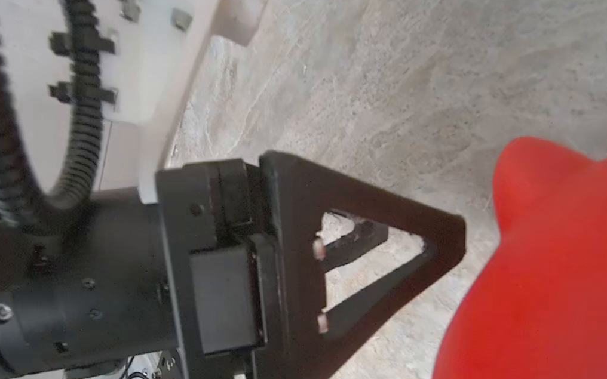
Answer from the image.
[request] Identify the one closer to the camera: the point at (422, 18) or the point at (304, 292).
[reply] point at (304, 292)
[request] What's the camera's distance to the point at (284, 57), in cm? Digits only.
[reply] 32.7
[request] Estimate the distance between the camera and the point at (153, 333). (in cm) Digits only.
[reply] 12.5
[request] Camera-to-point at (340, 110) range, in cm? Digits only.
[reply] 27.5
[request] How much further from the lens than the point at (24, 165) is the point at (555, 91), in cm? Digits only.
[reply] 10.1
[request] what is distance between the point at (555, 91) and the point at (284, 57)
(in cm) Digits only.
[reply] 19.1
